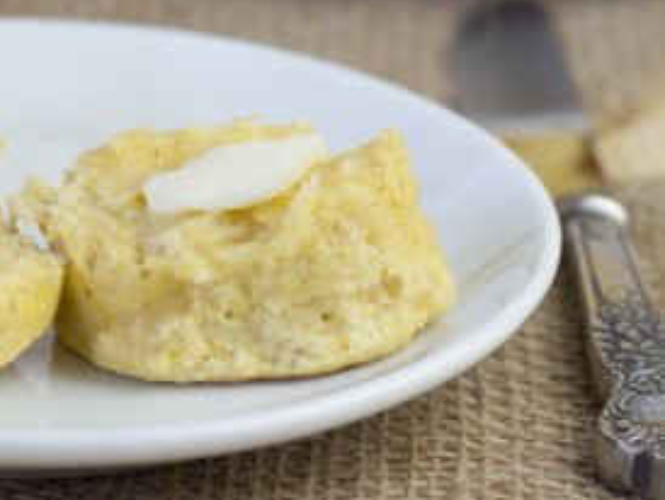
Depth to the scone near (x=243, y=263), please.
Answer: Approx. 0.490 m.
